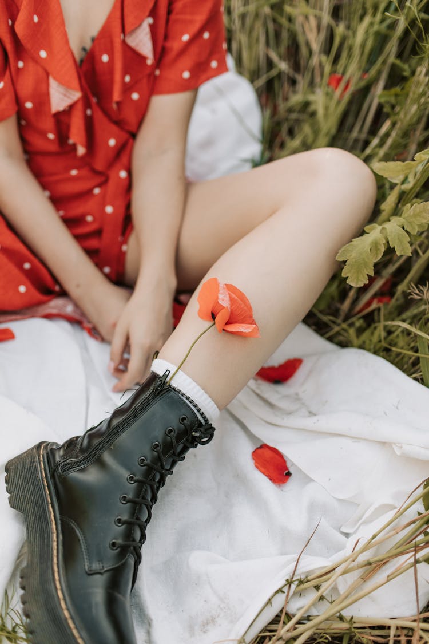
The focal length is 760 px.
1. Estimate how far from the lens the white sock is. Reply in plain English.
The z-distance from the camera to the white sock is 89.7 cm.
